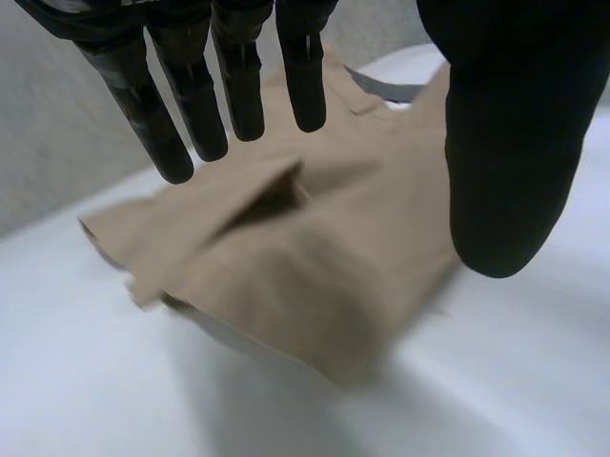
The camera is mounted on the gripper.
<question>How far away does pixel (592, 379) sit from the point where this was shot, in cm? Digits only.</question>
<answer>23.9</answer>
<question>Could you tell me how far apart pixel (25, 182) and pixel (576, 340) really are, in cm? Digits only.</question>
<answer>73.2</answer>
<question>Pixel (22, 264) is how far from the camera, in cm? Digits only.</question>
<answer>60.3</answer>
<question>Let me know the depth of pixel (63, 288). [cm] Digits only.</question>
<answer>51.8</answer>
